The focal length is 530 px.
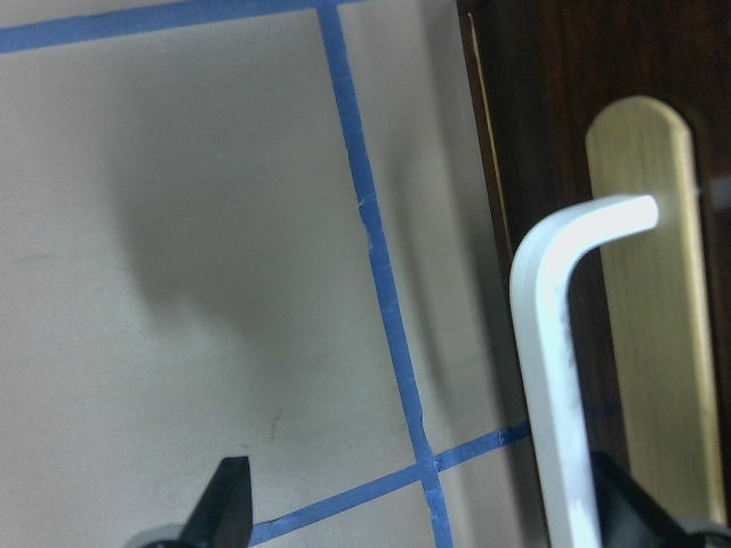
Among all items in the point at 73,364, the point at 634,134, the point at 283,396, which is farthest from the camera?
the point at 283,396

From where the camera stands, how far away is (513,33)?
221 millimetres

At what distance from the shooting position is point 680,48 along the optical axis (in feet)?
0.492

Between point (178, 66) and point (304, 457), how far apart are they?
0.200 m

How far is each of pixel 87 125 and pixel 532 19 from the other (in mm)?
187

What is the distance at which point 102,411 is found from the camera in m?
0.249

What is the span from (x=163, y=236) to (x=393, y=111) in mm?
123

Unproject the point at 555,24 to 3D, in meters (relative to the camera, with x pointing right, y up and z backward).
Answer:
(0.066, 0.091, -0.196)

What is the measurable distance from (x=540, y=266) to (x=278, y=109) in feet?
0.492

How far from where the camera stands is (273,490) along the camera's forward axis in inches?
11.08

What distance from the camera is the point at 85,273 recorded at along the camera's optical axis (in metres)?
0.235

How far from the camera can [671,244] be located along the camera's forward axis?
0.162m

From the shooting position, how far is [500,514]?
0.328 metres

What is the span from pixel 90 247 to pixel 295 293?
0.093m

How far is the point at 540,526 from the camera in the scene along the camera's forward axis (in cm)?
33.9

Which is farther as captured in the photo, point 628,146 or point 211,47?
point 211,47

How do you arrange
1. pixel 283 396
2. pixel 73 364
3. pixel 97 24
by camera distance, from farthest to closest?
pixel 283 396
pixel 73 364
pixel 97 24

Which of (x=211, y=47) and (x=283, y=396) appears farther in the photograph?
(x=283, y=396)

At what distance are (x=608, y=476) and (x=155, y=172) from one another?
20.9 cm

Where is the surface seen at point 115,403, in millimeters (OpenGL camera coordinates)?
(-121, -62, -250)

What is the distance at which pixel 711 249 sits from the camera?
0.155 metres

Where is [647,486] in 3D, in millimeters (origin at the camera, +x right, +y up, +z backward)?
(101, -80, -198)
